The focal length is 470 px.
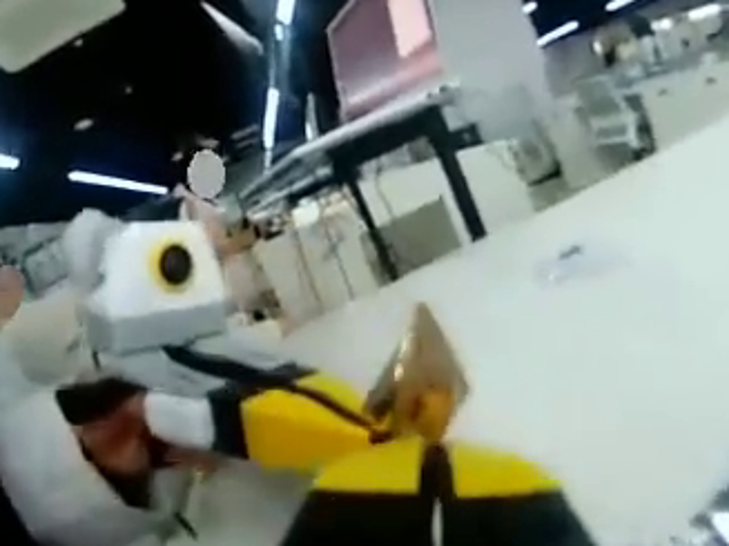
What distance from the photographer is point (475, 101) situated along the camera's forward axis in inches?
169.05

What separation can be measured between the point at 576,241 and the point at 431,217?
1.559 metres

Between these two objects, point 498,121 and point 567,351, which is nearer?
point 567,351

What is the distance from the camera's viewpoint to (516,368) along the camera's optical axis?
0.235 m

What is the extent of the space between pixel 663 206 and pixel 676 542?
345mm

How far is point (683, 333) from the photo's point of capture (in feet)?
0.606

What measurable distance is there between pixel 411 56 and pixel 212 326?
0.532 m

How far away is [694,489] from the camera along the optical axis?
10.8 centimetres

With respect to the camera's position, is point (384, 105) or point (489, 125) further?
point (489, 125)

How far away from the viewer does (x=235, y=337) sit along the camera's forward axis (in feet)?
0.829

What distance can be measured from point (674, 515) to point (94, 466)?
27.9 centimetres

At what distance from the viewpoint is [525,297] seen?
317mm

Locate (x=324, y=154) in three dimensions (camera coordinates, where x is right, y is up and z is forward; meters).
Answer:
(-0.050, 0.139, 0.541)

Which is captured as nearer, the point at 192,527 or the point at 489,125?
the point at 192,527

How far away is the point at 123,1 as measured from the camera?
245.7cm

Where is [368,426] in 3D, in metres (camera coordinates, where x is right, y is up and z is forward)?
(0.000, -0.055, 0.163)

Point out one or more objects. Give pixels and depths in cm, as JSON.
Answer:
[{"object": "hanging monitor", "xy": [389, 25], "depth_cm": 65.3}, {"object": "gold foil sheet", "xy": [420, 373], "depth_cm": 15.1}]

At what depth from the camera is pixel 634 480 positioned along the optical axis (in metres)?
0.127
